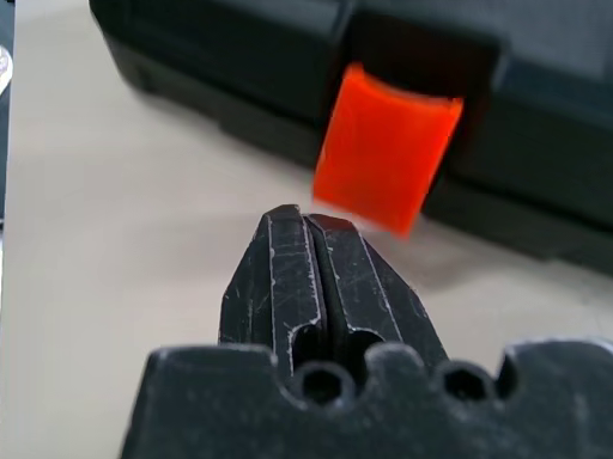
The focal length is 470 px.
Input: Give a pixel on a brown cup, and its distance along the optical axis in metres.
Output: I'd need a view that shows the brown cup, and this one doesn't.
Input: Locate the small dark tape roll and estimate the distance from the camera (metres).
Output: I can't answer that: there isn't a small dark tape roll in the photo.
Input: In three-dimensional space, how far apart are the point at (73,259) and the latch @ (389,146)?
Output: Around 0.099 m, point to point.
